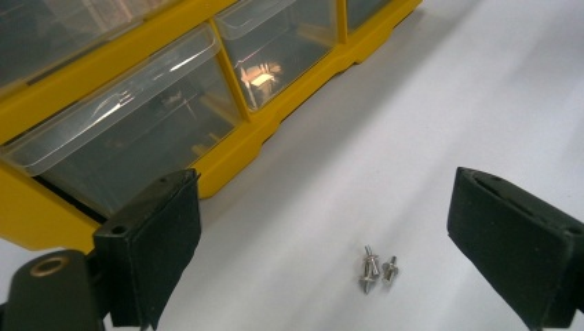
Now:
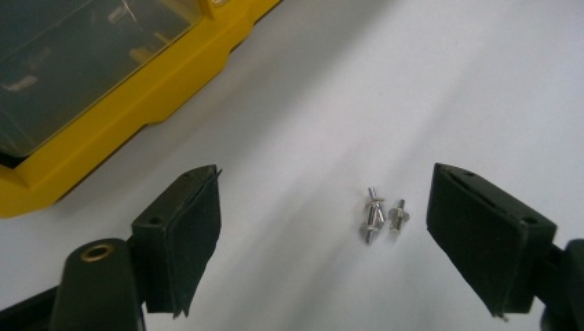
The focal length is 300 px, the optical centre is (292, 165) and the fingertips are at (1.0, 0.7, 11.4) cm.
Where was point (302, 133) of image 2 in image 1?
[313, 203]
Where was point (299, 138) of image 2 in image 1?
[311, 207]
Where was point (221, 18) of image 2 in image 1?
[255, 121]
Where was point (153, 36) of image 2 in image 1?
[208, 136]
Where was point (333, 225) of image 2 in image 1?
[337, 277]
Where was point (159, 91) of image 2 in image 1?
[210, 174]
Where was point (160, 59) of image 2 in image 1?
[212, 152]
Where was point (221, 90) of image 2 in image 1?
[255, 172]
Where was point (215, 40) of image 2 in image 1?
[252, 136]
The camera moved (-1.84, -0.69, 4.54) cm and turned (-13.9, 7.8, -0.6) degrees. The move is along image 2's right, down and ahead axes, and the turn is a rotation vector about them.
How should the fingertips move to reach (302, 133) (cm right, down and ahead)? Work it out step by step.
Same point in image 1: (313, 203)
Lens distortion: small
Corrected for the turn = (313, 203) rotated by (13.9, -7.8, 0.6) degrees = (272, 130)
Disparity in x = 272 - 302 = -30 px
Pixels from centre = 272 - 292 = -20 px
Depth = (focal length × move right - pixels from centre × move ahead) / disparity = (300 × (-1.84) - (-20) × 4.54) / (-30) = (-552 - (-90.8)) / (-30) = -461.2 / (-30) = 15.4 cm
Right of the camera = (x - centre x) × depth / focal length = (302 - 292) × 15.4 / 300 = 0.5 cm
Down from the camera = (y - centre y) × depth / focal length = (133 - 165) × 15.4 / 300 = -1.6 cm
Offset = (right, down, depth) - fingertips = (0.5, -1.6, 15.4) - (1.0, 0.7, 11.4) = (-0.5, -2.3, 4.0) cm
If I closed now, would that point be between the fingertips? no
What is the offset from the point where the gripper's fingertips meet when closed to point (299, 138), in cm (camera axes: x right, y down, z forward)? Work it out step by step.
Same point in image 1: (311, 207)
Lens distortion: small
Corrected for the turn = (311, 207) rotated by (13.9, -7.8, 0.6) degrees = (270, 134)
Disparity in x = 270 - 299 = -29 px
Pixels from centre = 270 - 292 = -22 px
Depth = (focal length × move right - pixels from centre × move ahead) / disparity = (300 × (-1.84) - (-22) × 4.54) / (-29) = (-552 - (-99.88)) / (-29) = -452.12 / (-29) = 15.6 cm
Right of the camera = (x - centre x) × depth / focal length = (299 - 292) × 15.6 / 300 = 0.4 cm
Down from the camera = (y - centre y) × depth / focal length = (138 - 165) × 15.6 / 300 = -1.4 cm
Offset = (right, down, depth) - fingertips = (0.4, -1.4, 15.6) - (1.0, 0.7, 11.4) = (-0.6, -2.1, 4.2) cm
If I closed now, would that point be between the fingertips? no
